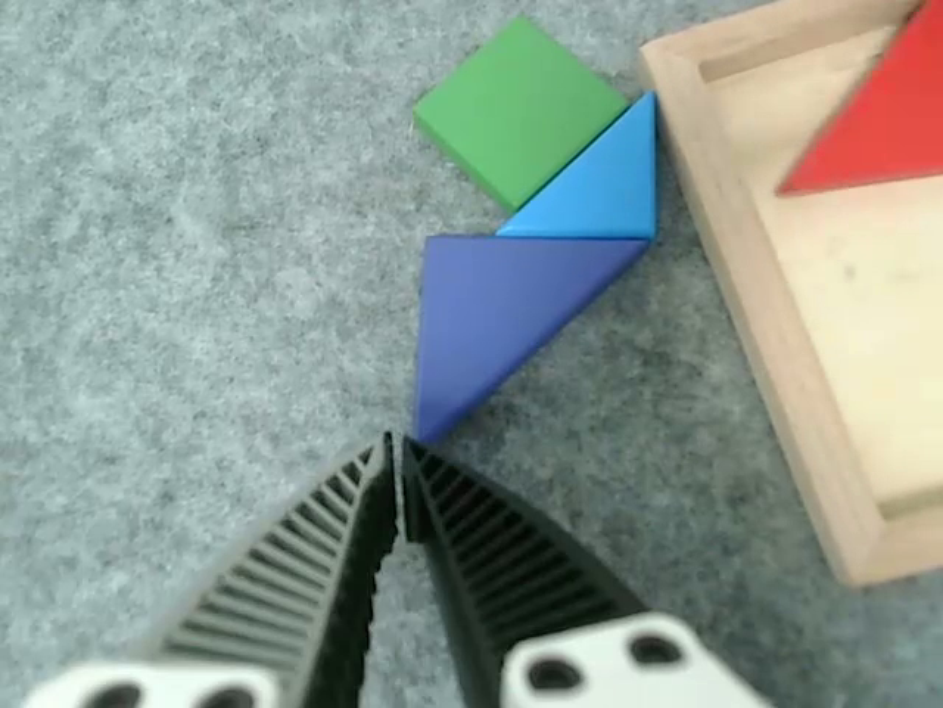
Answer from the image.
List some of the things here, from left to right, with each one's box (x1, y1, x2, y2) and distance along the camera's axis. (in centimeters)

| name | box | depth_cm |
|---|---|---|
| green square block | [414, 18, 628, 211] | 14.9 |
| dark blue triangle block | [414, 236, 648, 442] | 14.0 |
| dark blue triangle block | [497, 93, 657, 239] | 14.2 |
| wooden tray | [642, 0, 943, 584] | 13.7 |
| red triangle block | [778, 0, 943, 195] | 13.7 |

